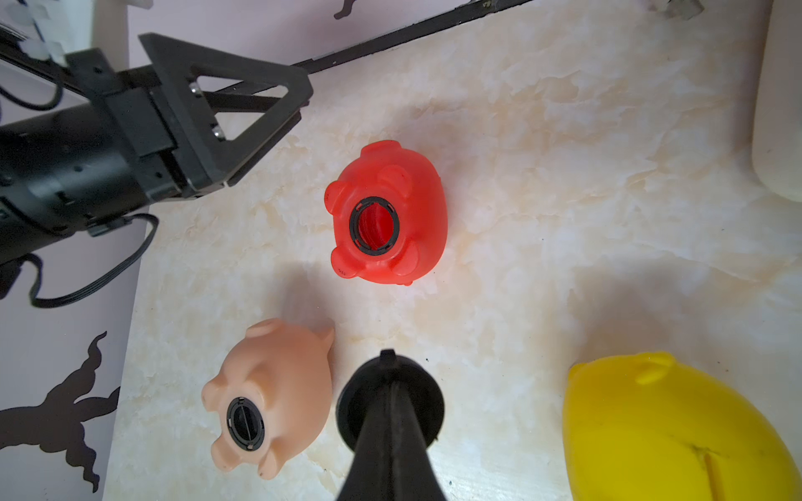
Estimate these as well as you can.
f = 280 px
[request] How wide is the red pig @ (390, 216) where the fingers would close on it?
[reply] 9.6 cm
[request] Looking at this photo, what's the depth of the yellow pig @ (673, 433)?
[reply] 13.7 cm
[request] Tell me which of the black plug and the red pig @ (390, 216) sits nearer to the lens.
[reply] the black plug
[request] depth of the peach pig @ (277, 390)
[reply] 23.8 cm
